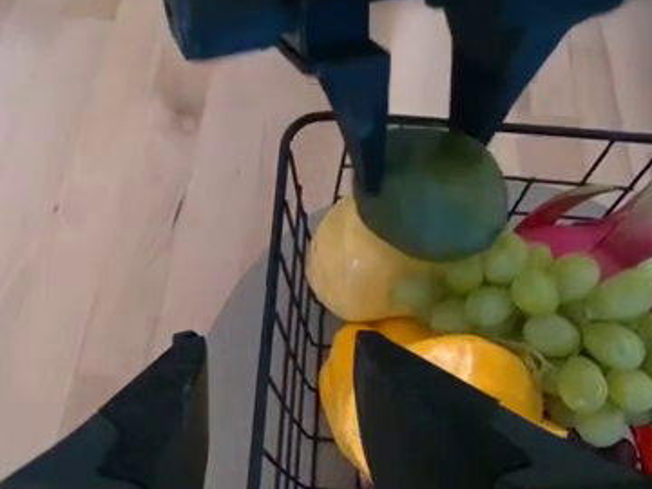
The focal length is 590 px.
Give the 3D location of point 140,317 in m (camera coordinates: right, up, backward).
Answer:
(-0.122, -0.048, -0.368)

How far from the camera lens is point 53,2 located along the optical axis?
19.49 inches

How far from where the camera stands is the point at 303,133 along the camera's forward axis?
453mm

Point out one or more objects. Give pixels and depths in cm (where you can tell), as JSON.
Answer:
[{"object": "basket", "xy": [290, 283]}, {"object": "lemon", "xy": [350, 261], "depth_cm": 30.7}]

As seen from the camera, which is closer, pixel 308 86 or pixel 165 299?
pixel 165 299

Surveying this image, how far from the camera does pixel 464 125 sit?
27.2 centimetres

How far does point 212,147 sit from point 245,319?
14.0 cm

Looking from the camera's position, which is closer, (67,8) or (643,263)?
(643,263)

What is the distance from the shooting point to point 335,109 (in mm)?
230

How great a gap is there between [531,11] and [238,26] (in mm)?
89

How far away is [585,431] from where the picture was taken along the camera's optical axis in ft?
0.867

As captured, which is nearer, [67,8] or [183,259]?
[183,259]

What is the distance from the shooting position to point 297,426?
0.348 metres

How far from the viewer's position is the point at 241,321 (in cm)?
37.6

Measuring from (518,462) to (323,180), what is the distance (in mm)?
378

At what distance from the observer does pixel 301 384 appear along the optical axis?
0.358 meters

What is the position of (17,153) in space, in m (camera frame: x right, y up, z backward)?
(-0.235, 0.071, -0.416)

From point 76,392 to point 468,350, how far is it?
0.761ft
